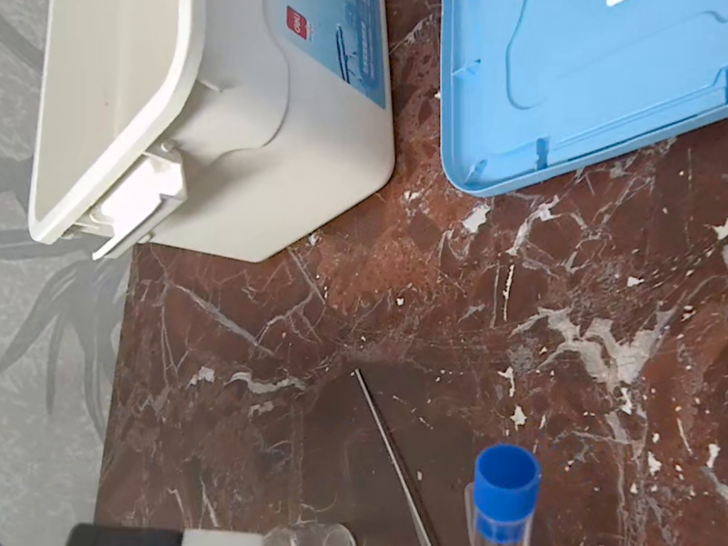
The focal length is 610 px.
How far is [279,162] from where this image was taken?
0.419 meters

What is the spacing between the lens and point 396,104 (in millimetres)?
482

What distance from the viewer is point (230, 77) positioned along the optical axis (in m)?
0.360

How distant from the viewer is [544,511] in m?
0.310

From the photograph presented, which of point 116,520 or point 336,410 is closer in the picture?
point 336,410

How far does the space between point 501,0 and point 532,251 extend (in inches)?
6.35

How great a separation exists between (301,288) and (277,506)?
16.7 cm

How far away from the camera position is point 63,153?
526mm

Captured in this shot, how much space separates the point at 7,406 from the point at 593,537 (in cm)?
71.7

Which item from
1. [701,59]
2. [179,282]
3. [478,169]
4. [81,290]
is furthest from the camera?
[81,290]

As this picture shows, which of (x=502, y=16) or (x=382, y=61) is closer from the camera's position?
(x=502, y=16)

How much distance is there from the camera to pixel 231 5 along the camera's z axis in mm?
375

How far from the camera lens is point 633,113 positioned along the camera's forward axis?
32.0 centimetres

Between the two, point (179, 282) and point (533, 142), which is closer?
point (533, 142)

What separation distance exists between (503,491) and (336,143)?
322 mm

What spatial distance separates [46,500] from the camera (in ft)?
2.574

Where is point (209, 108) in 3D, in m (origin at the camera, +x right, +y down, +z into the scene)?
(-0.081, -0.081, 0.364)

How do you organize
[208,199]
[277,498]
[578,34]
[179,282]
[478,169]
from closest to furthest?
[578,34]
[478,169]
[208,199]
[277,498]
[179,282]

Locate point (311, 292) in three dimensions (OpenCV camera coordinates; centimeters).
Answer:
(-4.0, 1.8, 51.5)

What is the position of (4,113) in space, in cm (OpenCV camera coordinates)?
(-40.8, -16.7, 81.1)

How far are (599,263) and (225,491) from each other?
38.4cm

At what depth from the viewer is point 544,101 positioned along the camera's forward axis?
0.368 m

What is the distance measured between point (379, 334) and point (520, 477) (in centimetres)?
31.2
